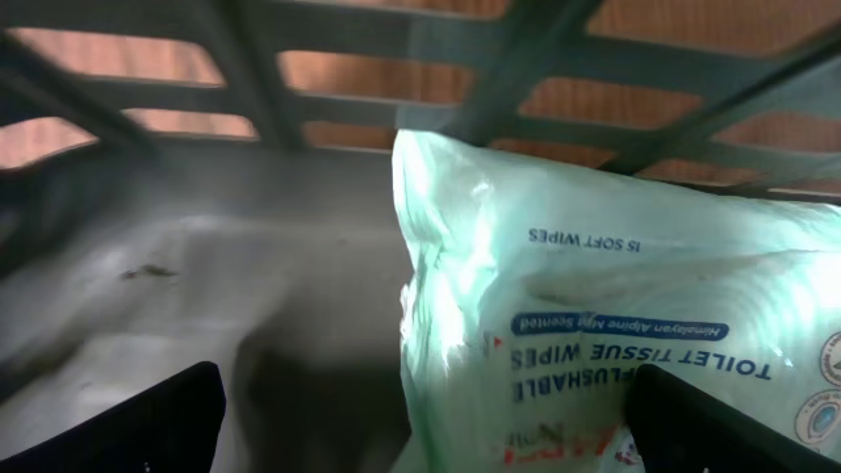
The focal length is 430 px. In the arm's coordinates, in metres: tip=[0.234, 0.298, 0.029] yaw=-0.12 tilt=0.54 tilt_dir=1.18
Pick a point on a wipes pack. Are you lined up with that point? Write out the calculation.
Wipes pack: pixel (594, 273)
Going straight down, the gripper lands at: (419, 388)
Gap right in the image: about 0.033 m
Gap up in the image: about 0.026 m
Image right, in the arm's axes = (cos(yaw), sin(yaw)) = (cos(-0.12), sin(-0.12)) = (0.993, -0.120)
Image up, in the arm's axes = (-sin(yaw), cos(yaw)) = (0.120, 0.993)
Move = gap right * image right + gap up * image up = 0.033 * (0.993, -0.120) + 0.026 * (0.120, 0.993) = (0.036, 0.022) m
New position = tip + move = (0.234, 0.298) + (0.036, 0.022) = (0.270, 0.320) m
Distance to move = sqrt(0.036^2 + 0.022^2) = 0.042 m
Lined up (within 0.02 m)? 0.042 >= 0.02, so no
